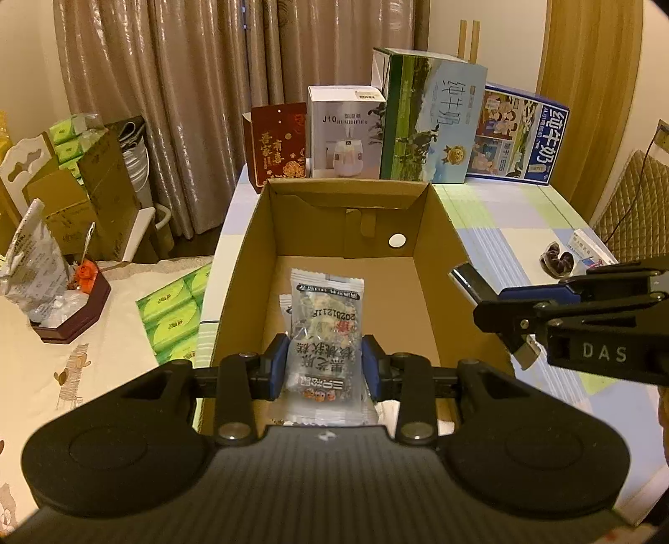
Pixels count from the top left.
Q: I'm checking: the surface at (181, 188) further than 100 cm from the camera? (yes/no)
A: Yes
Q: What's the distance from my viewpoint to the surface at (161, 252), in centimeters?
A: 137.3 cm
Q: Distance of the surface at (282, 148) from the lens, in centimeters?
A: 55.8 cm
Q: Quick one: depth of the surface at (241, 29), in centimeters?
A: 103.1 cm
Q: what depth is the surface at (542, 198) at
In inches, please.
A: 24.7 in
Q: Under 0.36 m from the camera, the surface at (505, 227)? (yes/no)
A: No
